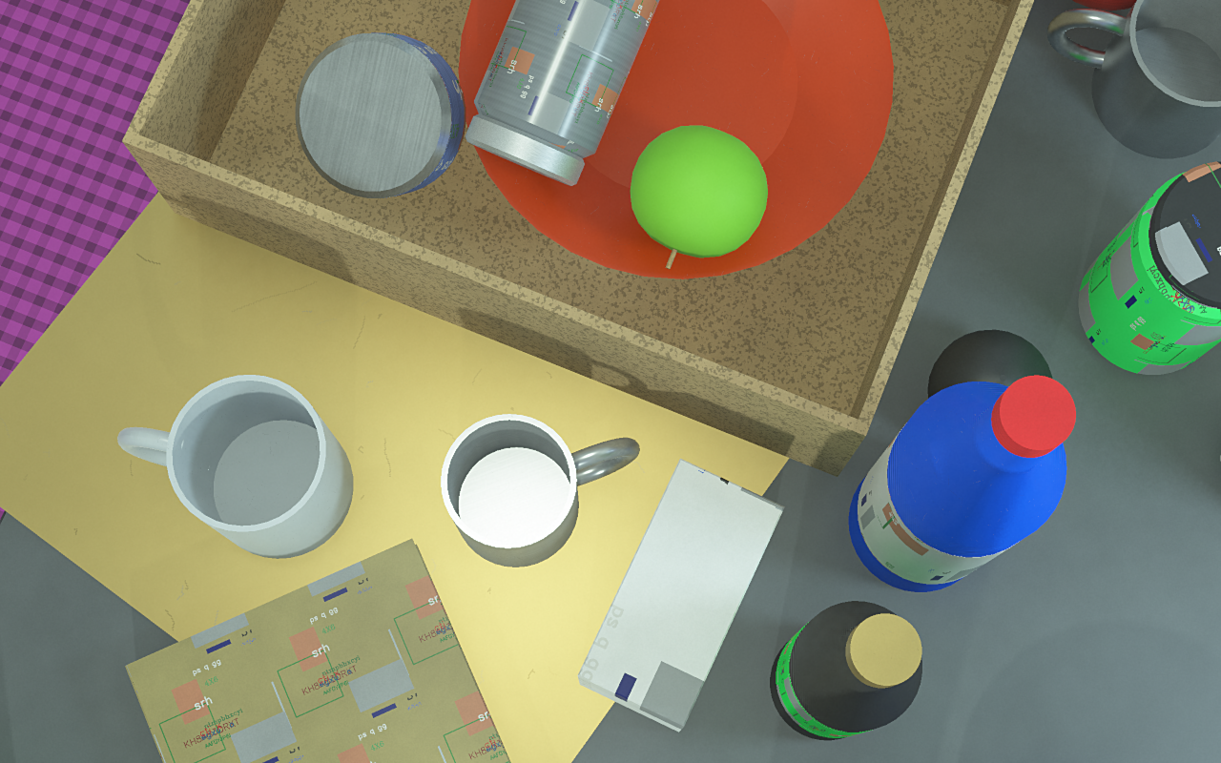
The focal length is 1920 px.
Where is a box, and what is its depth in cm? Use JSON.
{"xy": [679, 595], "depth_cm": 96.3}
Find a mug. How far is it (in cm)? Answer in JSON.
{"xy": [1169, 55], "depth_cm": 110.3}
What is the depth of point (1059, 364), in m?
1.068
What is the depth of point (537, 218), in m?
1.003
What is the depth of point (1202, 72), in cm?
110.1
